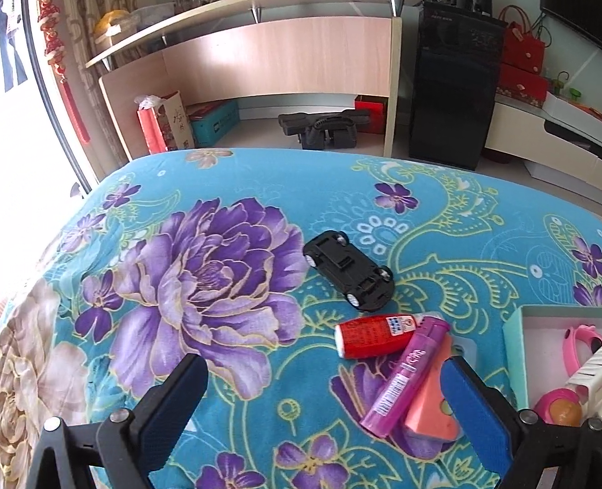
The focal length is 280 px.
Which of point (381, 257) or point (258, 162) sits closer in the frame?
point (381, 257)

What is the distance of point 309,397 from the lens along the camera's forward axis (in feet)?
0.506

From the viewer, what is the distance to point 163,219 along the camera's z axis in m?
0.290

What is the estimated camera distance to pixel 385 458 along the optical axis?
4.81 inches

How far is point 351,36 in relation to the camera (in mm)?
956

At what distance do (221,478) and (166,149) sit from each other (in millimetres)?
1347

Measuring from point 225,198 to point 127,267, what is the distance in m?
0.129

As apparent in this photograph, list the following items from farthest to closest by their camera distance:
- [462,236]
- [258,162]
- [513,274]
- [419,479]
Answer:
[258,162]
[462,236]
[513,274]
[419,479]

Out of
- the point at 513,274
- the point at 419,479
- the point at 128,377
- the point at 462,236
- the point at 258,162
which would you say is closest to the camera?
the point at 419,479

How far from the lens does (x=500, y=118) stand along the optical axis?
2.834ft

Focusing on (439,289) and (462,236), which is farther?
(462,236)

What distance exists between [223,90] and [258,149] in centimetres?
121.1

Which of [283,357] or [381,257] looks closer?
[283,357]

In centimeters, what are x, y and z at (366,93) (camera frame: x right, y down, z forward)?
(28.7, -71.3, 115.0)

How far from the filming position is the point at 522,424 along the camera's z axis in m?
0.049

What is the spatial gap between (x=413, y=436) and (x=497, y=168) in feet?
4.527

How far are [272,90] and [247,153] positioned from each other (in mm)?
1106

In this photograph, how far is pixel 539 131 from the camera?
0.809m

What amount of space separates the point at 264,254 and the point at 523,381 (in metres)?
0.219

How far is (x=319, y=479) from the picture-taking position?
0.117 meters

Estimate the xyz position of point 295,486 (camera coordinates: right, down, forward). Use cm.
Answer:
(-0.6, 13.6, 11.4)

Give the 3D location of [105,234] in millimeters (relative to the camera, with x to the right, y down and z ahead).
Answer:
(-246, -19, 289)

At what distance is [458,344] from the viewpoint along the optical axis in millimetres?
150
